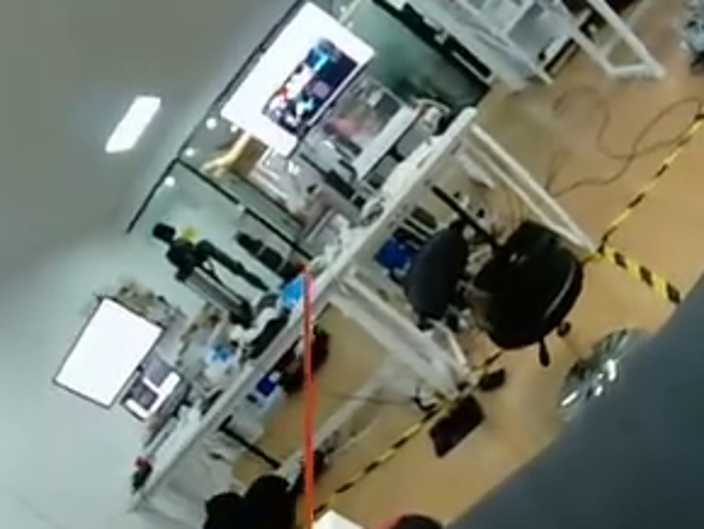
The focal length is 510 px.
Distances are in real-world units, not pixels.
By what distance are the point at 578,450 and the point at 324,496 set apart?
227.1cm

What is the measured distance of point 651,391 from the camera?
33.3 cm

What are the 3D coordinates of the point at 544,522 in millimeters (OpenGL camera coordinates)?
(150, -187, -330)

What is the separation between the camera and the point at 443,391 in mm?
2048

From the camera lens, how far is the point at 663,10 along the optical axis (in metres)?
2.715

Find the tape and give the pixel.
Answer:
(309,445)

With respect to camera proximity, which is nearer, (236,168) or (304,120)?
(304,120)

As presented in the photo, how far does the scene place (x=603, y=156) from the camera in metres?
2.328

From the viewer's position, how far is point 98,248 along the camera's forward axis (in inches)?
207.95

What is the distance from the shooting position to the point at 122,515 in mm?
2722

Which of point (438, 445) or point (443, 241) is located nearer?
point (443, 241)

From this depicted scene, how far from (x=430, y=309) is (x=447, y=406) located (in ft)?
2.883

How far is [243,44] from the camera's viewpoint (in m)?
5.574

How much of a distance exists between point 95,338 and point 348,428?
4.705ft

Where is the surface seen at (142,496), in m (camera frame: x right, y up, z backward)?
(-0.965, -1.048, -2.038)

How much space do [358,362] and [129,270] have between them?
325.9 cm

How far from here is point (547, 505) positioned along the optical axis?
1.118ft

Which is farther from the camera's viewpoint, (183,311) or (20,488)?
(183,311)
